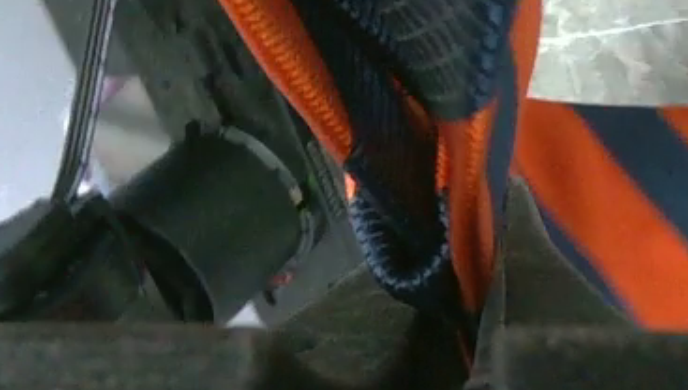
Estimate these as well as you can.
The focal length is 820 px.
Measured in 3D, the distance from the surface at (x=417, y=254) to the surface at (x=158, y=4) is 24.2 cm.
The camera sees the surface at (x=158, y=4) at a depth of 31.1 cm.
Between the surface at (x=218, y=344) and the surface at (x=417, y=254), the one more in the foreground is the surface at (x=218, y=344).
